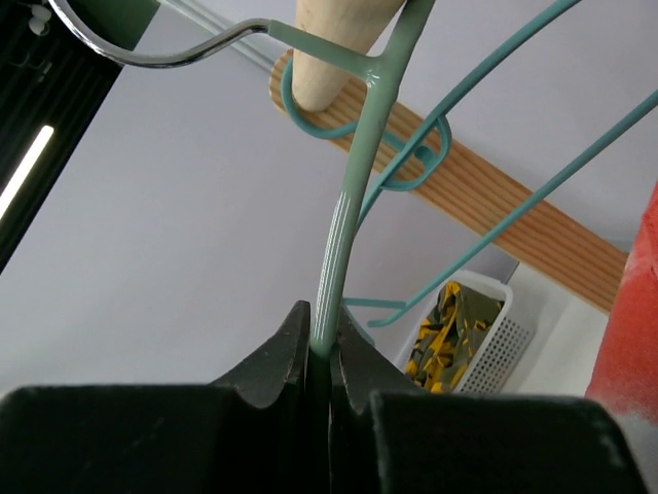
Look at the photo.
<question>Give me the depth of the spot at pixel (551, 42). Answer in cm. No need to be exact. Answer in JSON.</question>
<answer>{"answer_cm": 38}</answer>
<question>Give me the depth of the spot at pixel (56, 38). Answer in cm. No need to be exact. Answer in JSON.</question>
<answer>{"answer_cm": 222}</answer>
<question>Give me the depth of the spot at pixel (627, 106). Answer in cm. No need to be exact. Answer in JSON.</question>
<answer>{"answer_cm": 39}</answer>
